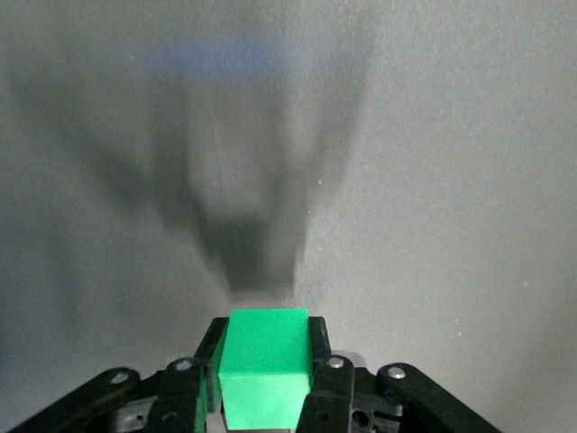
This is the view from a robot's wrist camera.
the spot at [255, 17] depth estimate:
13 cm.
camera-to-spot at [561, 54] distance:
14 cm.
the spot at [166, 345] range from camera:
20 cm.
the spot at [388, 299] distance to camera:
20 cm.
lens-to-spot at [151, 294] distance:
19 cm.
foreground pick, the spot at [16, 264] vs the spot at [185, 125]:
The spot at [185, 125].
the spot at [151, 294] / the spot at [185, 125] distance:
9 cm.
